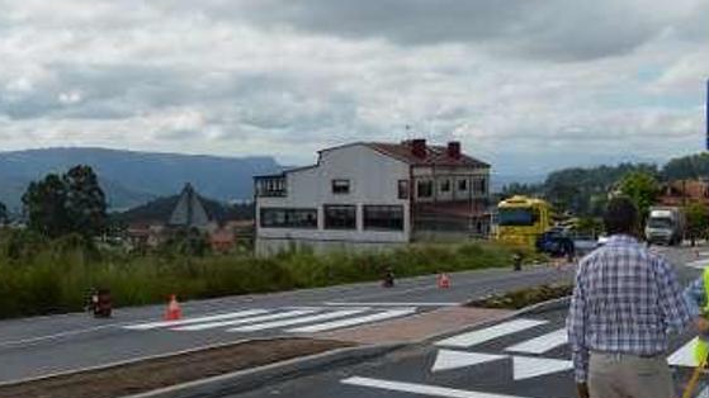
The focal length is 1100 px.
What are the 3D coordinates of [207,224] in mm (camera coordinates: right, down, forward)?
(-3348, 595, 24995)

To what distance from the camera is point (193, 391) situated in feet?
33.5

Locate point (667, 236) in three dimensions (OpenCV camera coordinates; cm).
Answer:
(2090, 250, 7297)

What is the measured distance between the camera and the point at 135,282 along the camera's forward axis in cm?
2786

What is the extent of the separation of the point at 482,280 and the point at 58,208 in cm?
3935

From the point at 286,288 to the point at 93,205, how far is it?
1646 inches

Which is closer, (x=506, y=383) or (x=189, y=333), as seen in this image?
(x=506, y=383)

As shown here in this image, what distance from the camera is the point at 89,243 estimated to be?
29.3m

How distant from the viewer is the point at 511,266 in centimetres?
4973

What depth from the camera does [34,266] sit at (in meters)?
25.6

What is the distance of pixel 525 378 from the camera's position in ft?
39.1

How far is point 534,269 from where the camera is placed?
147 feet

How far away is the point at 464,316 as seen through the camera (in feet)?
60.8

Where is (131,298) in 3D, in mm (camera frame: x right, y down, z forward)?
(-5513, 2461, 27066)

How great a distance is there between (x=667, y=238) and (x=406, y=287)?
1780 inches

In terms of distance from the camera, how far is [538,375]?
39.8 feet

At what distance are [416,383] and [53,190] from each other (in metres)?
58.6

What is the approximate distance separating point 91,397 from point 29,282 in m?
15.9

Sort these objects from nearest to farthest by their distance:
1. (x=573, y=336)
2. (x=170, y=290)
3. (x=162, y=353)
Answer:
(x=573, y=336), (x=162, y=353), (x=170, y=290)

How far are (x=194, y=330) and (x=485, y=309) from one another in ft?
17.3

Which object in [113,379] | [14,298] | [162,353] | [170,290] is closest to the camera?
[113,379]

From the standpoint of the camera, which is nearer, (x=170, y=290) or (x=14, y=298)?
(x=14, y=298)

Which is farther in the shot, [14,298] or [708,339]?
[14,298]
